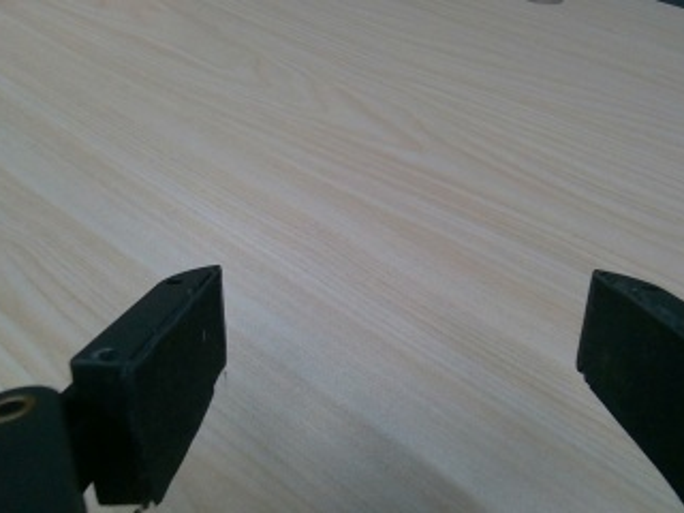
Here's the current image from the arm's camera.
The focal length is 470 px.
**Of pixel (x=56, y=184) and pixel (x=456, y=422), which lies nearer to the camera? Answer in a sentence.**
Pixel (x=456, y=422) is in front.

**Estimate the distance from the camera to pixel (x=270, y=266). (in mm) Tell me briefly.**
174 millimeters from the camera.

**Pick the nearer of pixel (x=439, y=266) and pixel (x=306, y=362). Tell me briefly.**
Pixel (x=306, y=362).

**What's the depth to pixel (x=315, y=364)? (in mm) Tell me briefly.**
Estimated at 149 millimeters.

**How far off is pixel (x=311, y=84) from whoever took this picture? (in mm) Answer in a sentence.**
It's about 263 millimeters away.

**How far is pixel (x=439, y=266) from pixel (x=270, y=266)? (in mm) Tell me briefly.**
About 65 millimeters apart.

